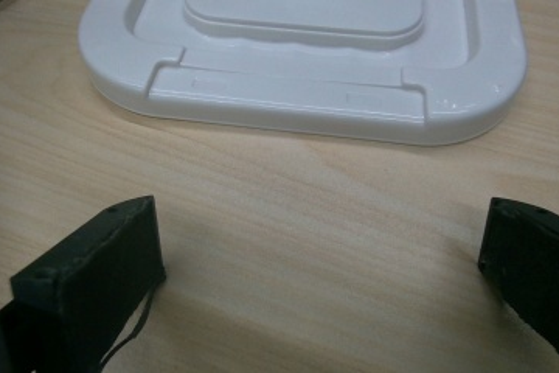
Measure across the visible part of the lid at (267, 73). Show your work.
True span ≈ 15.0 cm
Opposite edges: (92, 73), (525, 73)
Span in the image = 525 - 92 = 433 px
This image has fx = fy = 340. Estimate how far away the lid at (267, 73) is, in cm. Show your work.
Distance from the camera = focal length × true span / span in the image = 340 × 15.0 / 433 = 11.8 cm
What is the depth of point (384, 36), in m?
0.127
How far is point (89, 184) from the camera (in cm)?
11.0
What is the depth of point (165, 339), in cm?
8.9
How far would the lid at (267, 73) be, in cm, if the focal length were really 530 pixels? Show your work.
Distance from the camera = focal length × true span / span in the image = 530 × 15.0 / 433 = 18.4 cm
